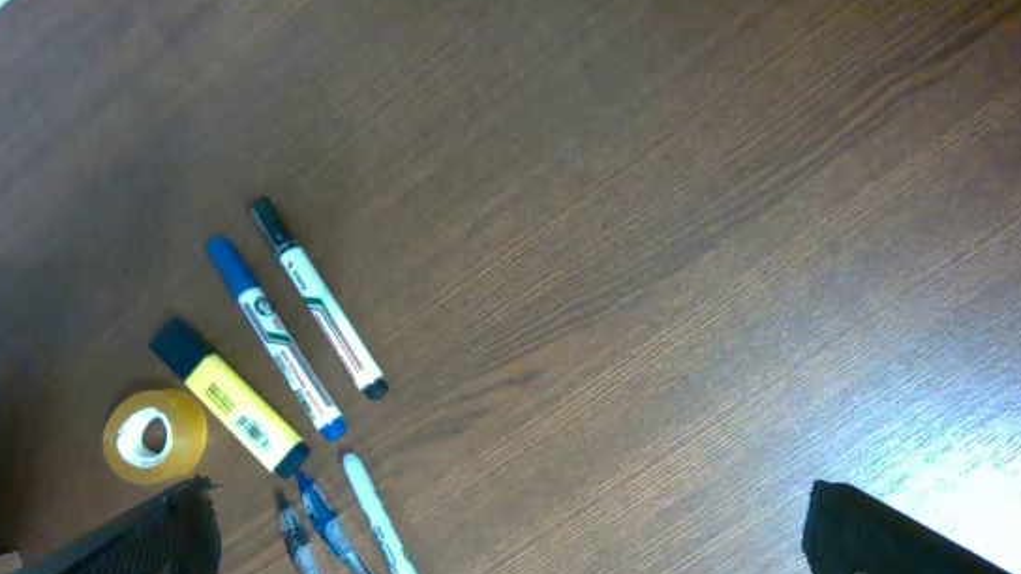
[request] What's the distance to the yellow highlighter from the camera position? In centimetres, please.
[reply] Roughly 34.8 cm
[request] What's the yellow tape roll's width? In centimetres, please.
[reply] Roughly 5.9 cm
